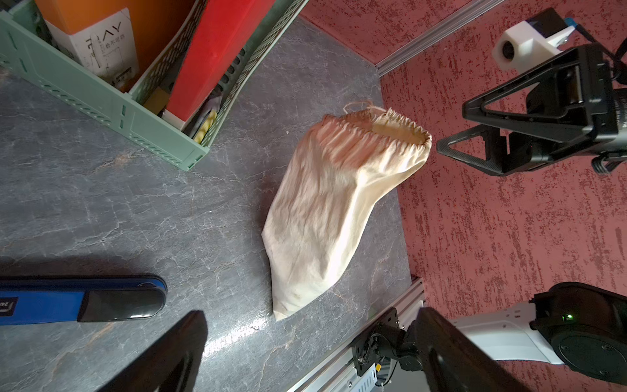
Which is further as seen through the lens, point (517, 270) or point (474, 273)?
point (474, 273)

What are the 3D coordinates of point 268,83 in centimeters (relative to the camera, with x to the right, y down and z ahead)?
(-8.4, -20.7, 43.9)

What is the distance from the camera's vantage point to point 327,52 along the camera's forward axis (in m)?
0.590

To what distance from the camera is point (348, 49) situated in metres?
0.668

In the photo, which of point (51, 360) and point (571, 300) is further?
point (571, 300)

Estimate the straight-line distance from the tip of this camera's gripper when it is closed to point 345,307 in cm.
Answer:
45.3

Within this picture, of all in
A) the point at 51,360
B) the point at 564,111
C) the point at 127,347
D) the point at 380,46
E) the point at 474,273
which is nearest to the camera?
the point at 564,111

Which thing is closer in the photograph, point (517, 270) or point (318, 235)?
point (318, 235)

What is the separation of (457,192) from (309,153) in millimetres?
618

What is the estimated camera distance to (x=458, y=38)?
2.175 ft

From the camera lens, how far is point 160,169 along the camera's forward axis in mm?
293

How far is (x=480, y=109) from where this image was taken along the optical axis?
0.200 metres

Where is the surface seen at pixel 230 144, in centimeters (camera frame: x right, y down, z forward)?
(-13.4, -7.8, 36.6)

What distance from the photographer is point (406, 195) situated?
0.804 metres

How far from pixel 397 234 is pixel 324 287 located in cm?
48.4

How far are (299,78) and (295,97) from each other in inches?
2.03

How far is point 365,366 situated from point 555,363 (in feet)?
1.089

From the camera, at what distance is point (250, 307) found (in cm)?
35.0

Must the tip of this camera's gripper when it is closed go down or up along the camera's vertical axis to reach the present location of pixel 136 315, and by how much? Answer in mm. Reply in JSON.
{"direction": "down", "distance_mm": 58}

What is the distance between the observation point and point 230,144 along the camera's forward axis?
36.6cm

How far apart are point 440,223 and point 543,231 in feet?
0.768

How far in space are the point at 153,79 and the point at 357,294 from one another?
0.540 meters

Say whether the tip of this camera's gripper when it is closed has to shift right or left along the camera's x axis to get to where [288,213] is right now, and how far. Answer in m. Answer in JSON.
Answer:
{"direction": "left", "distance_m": 0.031}

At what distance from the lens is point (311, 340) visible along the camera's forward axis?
1.386 feet

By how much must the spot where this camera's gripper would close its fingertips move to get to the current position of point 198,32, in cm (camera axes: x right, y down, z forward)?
(-7.2, -14.7, 4.5)

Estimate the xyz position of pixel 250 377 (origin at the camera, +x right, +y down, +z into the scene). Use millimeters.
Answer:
(-92, 260, 335)

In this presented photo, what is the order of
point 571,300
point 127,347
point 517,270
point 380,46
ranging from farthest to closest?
1. point 380,46
2. point 517,270
3. point 571,300
4. point 127,347
